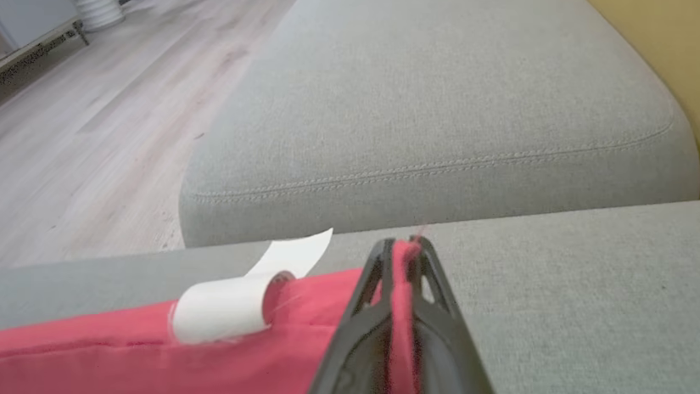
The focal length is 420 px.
Question: Where along the depth axis is pixel (183, 46), counting from the camera? Report lengths in centimetres. Just the number.
Answer: 218.5

Question: Can you measure pixel (498, 349) to pixel (183, 46)? Report lengths in centimetres. Just the number.
Answer: 232.2

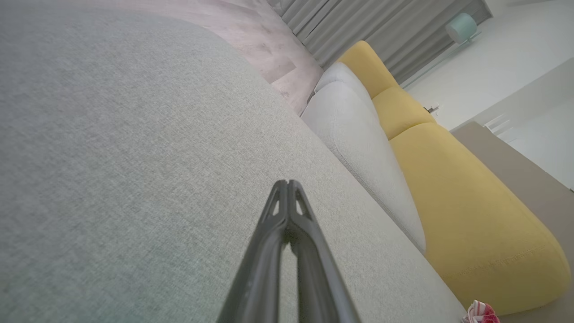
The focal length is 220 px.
Question: Where along the depth axis is pixel (453, 87), counting from the camera? Report lengths in centimetres. Just the number.
Answer: 210.5

Question: Can you measure pixel (427, 279) to pixel (325, 43)? Report lengths in centimetres. Just the number.
Answer: 350.6

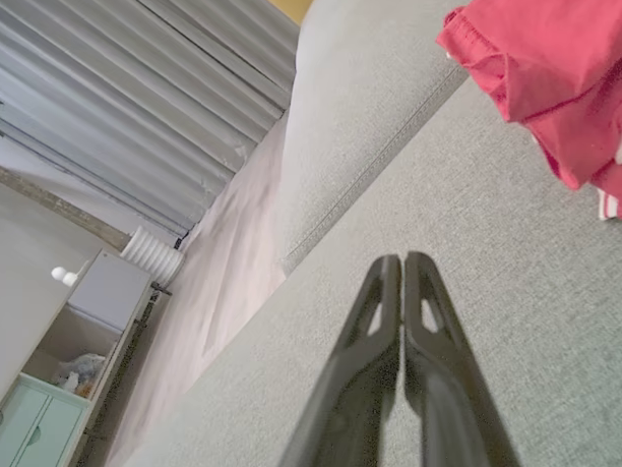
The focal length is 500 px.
Question: Where along the depth axis is pixel (4, 410), counting from the camera? Report lengths in centimetres. Just the number.
Answer: 219.7

Question: Can you measure pixel (535, 399) to pixel (391, 24)? Report lengths in centimetres. Just the number.
Answer: 66.1

